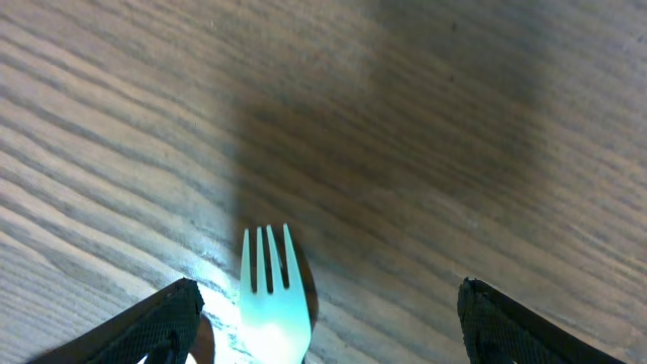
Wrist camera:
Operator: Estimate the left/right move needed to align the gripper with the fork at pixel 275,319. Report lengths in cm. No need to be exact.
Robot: 2cm to the left or so.
